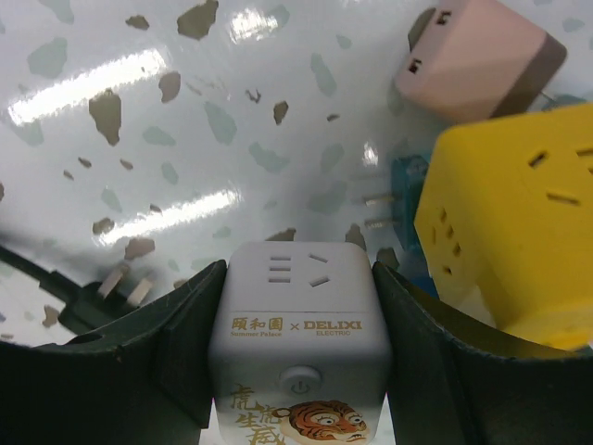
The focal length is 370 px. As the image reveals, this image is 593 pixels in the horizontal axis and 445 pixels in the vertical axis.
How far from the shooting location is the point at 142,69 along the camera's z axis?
151 millimetres

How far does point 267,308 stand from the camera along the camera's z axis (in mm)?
112

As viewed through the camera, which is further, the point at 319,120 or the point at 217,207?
the point at 217,207

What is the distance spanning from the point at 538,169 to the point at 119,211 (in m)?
0.181

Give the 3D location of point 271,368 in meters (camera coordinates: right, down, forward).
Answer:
(-0.009, 0.039, 0.101)

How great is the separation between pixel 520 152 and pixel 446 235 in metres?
0.034

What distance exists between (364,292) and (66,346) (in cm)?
8.3

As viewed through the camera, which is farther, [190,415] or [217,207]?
[217,207]

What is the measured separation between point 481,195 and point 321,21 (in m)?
0.094

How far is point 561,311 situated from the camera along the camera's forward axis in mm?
87

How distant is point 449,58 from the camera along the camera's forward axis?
0.127 metres

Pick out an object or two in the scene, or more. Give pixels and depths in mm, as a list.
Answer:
- white cube adapter (298, 324): 110 mm

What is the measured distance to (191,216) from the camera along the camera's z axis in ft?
0.613

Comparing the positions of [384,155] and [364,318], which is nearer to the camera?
[364,318]

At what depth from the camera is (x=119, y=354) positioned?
63 millimetres

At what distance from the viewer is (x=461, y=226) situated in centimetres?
10.9

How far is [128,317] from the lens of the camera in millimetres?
91

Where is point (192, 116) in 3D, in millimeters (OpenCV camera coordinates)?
(-50, -50, 161)
